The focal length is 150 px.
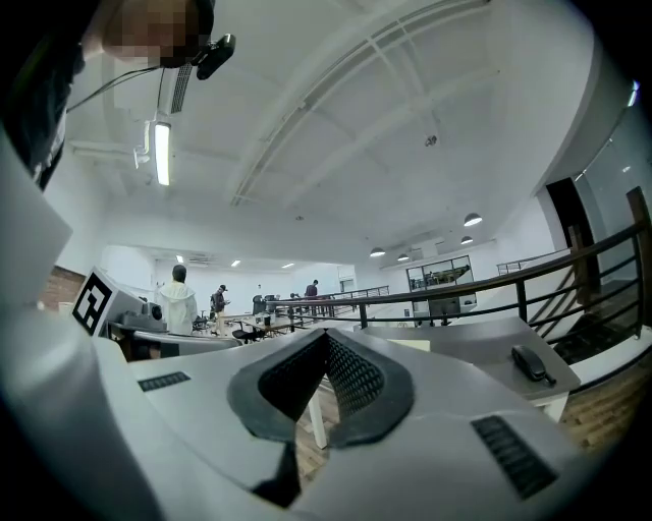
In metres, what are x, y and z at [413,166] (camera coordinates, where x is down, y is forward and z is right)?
(-2.122, 3.047, 2.040)

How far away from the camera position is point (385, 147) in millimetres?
2569

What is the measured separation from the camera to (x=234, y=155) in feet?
7.34

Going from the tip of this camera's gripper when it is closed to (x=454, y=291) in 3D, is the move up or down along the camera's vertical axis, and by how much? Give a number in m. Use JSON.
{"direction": "down", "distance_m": 0.217}

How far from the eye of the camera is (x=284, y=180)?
3.29 m

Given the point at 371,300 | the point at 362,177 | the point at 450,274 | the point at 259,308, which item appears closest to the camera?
the point at 371,300

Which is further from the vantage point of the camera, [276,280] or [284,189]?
[276,280]

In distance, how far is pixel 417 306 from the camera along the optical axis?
7301 mm

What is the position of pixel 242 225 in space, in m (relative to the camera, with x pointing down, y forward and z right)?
(-0.788, 3.586, -2.093)

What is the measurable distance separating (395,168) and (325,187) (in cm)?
176.1

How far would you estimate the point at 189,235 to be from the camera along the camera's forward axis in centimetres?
275.6

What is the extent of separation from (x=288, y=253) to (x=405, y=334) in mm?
3723

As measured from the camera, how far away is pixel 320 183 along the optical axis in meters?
3.54

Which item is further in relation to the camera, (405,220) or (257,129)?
(405,220)

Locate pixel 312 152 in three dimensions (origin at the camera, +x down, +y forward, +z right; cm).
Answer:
(-200.5, 262.8, -26.5)

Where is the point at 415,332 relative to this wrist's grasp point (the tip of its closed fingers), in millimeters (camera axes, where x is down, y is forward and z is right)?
(521, 902, 680)

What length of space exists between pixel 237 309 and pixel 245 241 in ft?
9.57

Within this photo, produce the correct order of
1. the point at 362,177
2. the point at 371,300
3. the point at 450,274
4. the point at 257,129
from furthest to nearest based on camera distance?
the point at 450,274 → the point at 362,177 → the point at 257,129 → the point at 371,300

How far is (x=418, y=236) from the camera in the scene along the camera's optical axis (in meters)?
5.88

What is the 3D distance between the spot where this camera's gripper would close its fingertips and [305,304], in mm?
2261

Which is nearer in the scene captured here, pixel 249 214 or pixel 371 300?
pixel 371 300

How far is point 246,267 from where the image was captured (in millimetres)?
5252

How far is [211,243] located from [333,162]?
3210mm

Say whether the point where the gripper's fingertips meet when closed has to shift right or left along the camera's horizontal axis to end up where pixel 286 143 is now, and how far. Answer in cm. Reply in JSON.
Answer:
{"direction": "left", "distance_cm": 68.9}

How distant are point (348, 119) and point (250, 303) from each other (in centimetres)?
594.1

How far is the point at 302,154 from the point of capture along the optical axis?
8.662 feet

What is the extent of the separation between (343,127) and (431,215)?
4.74 m
